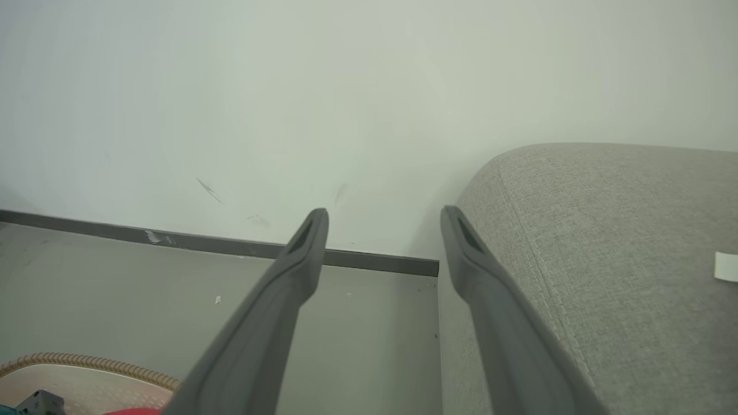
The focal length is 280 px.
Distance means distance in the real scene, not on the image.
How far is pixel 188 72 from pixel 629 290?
0.52 metres

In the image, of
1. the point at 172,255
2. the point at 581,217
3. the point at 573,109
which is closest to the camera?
the point at 581,217

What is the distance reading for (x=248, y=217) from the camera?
1.839 ft

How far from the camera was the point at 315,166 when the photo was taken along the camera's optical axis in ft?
1.51

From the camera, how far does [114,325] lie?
499 millimetres

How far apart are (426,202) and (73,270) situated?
2.519ft

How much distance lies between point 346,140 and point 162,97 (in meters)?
0.29

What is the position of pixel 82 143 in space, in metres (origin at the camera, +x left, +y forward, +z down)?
(0.533, 0.513, -0.112)

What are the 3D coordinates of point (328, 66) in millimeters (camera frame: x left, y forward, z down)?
(50, 361, -173)

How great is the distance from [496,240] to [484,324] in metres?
0.18

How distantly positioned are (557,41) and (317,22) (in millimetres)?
269

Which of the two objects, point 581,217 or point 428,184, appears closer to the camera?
point 581,217

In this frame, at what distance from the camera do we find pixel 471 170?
418 millimetres

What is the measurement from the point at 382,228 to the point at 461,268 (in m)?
0.44

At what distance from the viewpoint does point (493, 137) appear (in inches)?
15.05

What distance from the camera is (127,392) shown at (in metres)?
0.33

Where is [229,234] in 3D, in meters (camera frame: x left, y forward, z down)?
(0.293, 0.602, 0.066)

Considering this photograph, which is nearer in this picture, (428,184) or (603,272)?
(603,272)

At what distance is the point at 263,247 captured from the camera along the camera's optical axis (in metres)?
0.60

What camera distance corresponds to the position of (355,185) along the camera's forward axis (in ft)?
1.54

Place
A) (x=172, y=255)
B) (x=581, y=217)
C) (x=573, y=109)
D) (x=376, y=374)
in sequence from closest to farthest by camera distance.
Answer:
(x=581, y=217) → (x=573, y=109) → (x=376, y=374) → (x=172, y=255)

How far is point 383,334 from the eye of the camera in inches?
19.17

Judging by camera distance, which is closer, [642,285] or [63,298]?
[642,285]
